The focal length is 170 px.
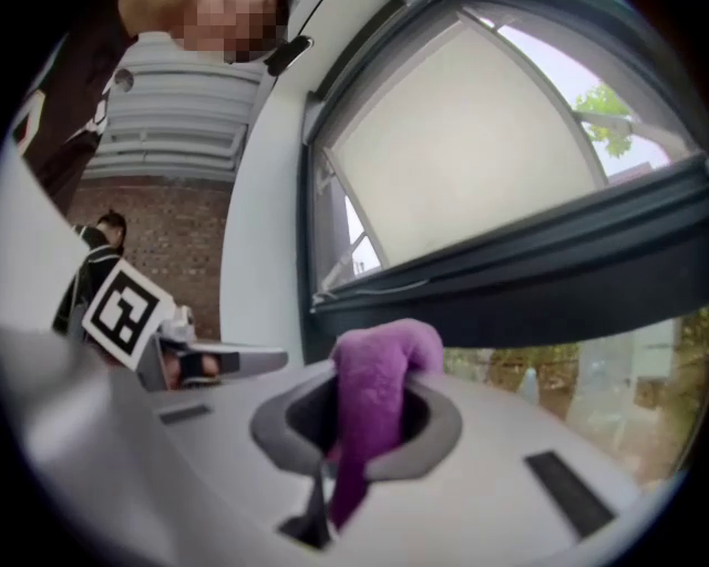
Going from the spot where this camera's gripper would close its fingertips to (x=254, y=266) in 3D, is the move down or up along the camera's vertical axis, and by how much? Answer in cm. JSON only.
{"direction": "up", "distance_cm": 9.7}

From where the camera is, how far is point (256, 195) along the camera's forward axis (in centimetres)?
51.8

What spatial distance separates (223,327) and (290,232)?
1.275 feet

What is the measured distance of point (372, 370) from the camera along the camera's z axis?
67 millimetres

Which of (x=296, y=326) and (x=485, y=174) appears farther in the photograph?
(x=296, y=326)

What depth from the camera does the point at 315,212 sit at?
0.558 metres

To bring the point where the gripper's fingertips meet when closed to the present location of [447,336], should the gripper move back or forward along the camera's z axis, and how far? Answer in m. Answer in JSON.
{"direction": "forward", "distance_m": 0.092}

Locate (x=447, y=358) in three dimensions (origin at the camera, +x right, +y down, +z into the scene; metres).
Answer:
(0.176, 0.154, 0.291)

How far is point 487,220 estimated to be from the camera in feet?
1.234

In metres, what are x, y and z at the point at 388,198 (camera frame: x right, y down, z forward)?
(0.115, -0.309, 0.590)

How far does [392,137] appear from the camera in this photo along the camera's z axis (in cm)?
47.8

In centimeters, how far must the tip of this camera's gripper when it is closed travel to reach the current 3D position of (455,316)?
15.5

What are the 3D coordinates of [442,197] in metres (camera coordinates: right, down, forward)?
(0.257, -0.252, 0.448)

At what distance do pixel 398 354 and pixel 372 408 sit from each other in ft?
0.086

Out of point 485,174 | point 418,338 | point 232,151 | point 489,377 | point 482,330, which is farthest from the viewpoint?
point 232,151

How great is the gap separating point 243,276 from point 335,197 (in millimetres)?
478

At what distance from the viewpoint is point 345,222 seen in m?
0.680

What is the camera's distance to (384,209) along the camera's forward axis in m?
0.619

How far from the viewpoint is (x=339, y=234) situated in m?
0.641

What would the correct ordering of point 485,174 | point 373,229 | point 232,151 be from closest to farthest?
point 485,174 < point 373,229 < point 232,151

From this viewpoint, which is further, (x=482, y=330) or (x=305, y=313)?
(x=305, y=313)

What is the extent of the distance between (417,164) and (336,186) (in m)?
0.367

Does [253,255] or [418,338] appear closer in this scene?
[418,338]

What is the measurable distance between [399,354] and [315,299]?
0.442 m

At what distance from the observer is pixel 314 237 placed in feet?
1.755

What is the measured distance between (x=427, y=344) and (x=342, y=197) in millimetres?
752

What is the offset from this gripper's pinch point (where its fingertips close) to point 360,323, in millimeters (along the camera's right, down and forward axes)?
(13, 39, 238)
